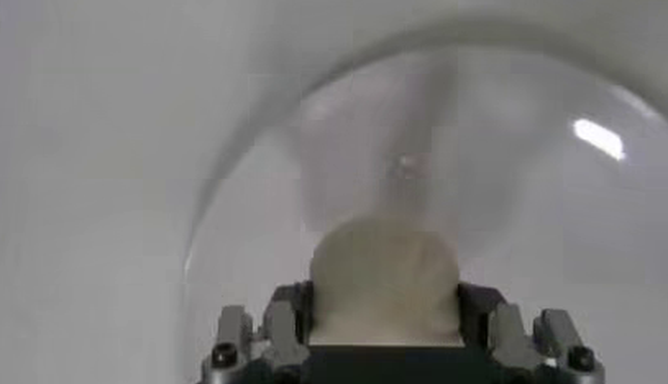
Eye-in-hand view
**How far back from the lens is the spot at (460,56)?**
approx. 11.1 in

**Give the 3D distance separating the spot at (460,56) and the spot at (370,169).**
approx. 3.0 in

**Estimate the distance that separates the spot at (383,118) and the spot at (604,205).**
approx. 5.2 in

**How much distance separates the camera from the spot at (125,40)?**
approx. 12.1 in

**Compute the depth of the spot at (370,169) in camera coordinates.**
approx. 11.7 in

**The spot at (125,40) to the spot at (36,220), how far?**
approx. 4.5 in

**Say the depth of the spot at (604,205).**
approx. 11.7 in

